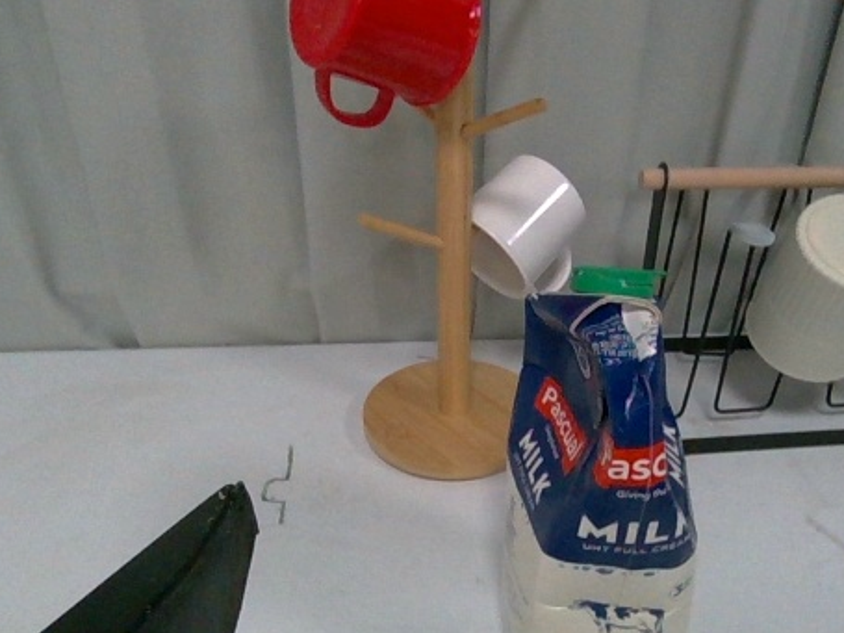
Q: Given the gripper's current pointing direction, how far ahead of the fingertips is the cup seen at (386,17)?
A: That'd be 28.5 centimeters.
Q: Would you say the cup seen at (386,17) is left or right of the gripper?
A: Left, no doubt.
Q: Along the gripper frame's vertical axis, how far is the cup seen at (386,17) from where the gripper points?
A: The gripper should go 2.7 centimeters up.
